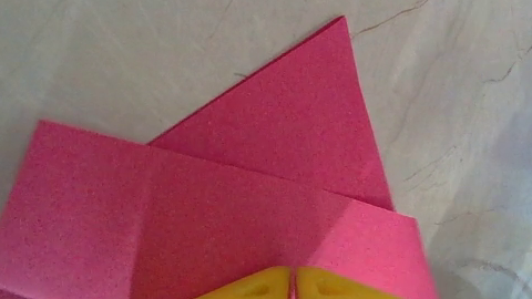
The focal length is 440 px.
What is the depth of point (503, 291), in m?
0.23
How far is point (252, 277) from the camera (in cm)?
8.3
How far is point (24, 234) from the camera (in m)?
0.06
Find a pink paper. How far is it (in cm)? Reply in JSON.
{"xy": [293, 123], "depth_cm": 8.7}
